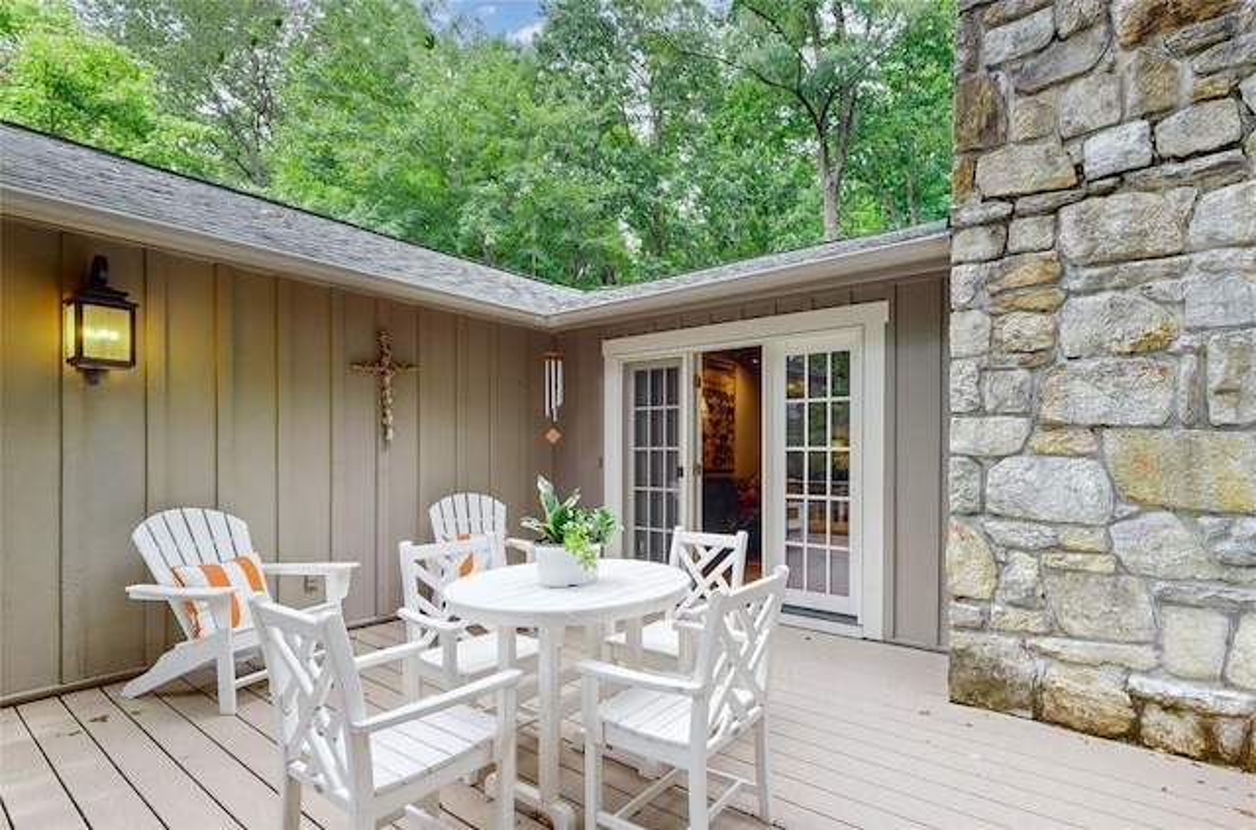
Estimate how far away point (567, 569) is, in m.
2.48
